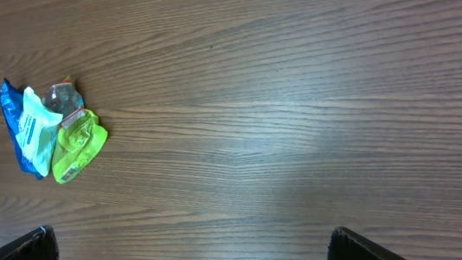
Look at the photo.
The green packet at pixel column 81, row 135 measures 7.3 centimetres across.
